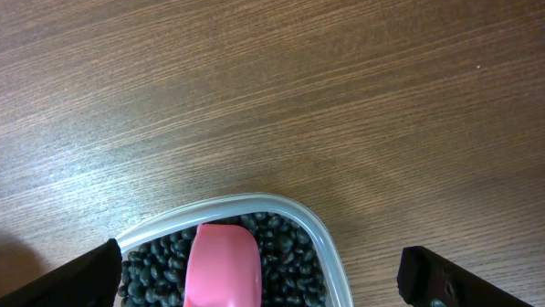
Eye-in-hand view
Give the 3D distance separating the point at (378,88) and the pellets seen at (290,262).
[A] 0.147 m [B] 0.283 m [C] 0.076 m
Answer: [A] 0.147 m
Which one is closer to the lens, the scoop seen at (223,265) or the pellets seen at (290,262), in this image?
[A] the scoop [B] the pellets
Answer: [A] the scoop
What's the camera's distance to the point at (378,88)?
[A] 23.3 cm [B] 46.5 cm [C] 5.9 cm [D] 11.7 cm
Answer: [A] 23.3 cm
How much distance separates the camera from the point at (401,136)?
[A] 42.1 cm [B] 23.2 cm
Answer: [B] 23.2 cm
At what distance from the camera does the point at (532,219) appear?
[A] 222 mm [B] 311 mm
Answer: [A] 222 mm
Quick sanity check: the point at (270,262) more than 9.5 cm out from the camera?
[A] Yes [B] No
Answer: [A] Yes
